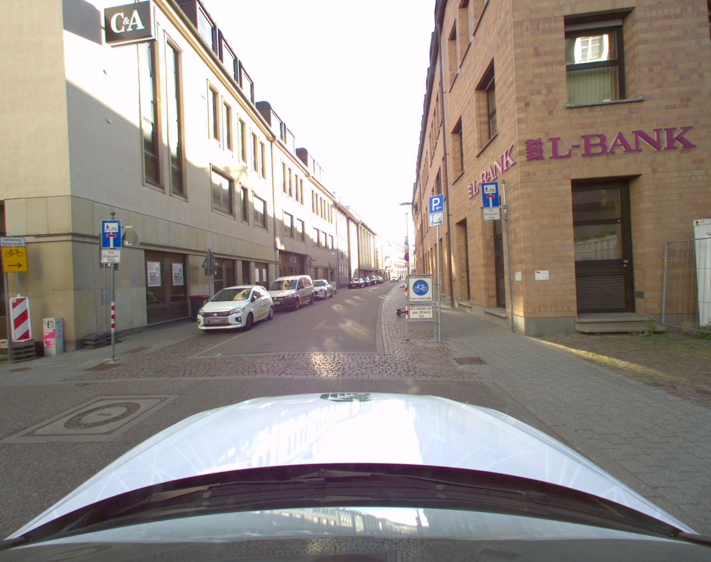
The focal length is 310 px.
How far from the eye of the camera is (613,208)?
8.15 m

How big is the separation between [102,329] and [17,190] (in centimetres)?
410

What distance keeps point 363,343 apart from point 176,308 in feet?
27.9

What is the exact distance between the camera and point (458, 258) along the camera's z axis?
513 inches

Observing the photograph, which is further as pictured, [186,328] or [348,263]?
[348,263]

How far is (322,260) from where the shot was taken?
1397 inches

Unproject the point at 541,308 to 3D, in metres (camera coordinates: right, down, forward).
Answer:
(4.33, 0.63, 7.43)

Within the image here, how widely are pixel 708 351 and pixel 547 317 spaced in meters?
2.43

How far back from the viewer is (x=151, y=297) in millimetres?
10598

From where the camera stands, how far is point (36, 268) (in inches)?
299

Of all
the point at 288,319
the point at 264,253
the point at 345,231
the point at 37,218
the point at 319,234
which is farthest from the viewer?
the point at 345,231

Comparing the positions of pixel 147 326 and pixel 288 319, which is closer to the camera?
pixel 147 326

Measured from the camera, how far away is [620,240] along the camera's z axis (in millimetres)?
7691

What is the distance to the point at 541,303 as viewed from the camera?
7.43 metres

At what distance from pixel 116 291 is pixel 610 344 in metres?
12.4

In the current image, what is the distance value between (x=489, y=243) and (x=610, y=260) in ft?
10.1

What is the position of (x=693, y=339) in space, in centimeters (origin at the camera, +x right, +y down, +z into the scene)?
(652, 111, 630)

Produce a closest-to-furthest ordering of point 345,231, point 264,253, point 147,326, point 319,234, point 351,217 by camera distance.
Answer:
1. point 147,326
2. point 264,253
3. point 319,234
4. point 345,231
5. point 351,217

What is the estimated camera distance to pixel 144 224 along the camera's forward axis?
10.0 meters

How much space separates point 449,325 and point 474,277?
234cm

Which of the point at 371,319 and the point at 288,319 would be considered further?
the point at 288,319

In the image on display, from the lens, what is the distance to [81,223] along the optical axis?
787 cm

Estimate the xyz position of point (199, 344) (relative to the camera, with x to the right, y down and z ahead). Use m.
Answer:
(-4.21, 1.67, 8.08)
